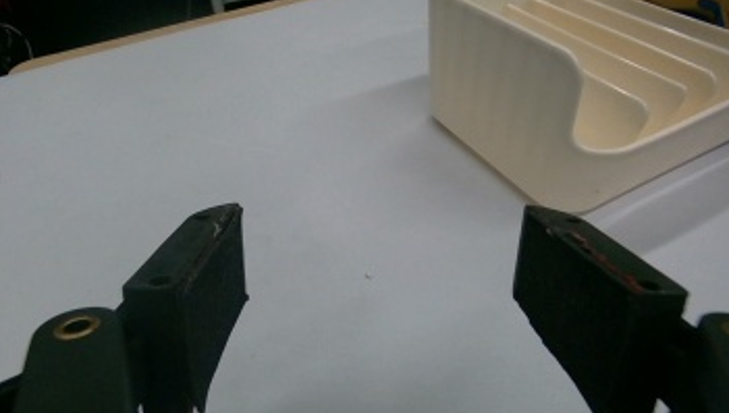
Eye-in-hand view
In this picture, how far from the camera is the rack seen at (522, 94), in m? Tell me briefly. Seen from the camera, the rack seen at (522, 94) lies at a depth of 0.222 meters.
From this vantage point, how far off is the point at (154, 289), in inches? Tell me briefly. The distance between the lens and the point at (154, 289) is 2.6 inches.
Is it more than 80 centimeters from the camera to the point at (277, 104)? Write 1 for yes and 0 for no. 0
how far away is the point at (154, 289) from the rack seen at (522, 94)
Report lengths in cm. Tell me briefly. From the rack seen at (522, 94) to the point at (154, 289) it is 20.0 centimeters.
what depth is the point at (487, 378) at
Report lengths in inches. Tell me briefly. From the viewpoint of this photo, the point at (487, 378) is 7.2 inches away.
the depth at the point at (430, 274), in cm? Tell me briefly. Looking through the camera, the point at (430, 274) is about 22.1 centimeters away.
